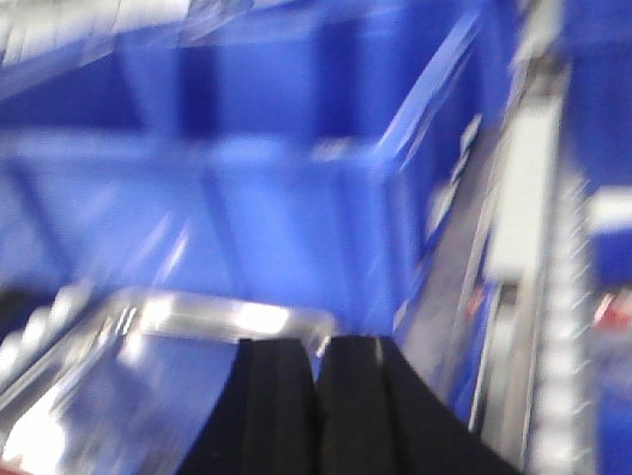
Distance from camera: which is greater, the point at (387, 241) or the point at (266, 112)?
point at (266, 112)
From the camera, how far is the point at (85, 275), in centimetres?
58.3
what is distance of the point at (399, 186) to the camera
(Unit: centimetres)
39.7
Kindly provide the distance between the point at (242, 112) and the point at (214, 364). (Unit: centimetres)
36.1
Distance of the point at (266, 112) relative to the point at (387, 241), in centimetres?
36.1
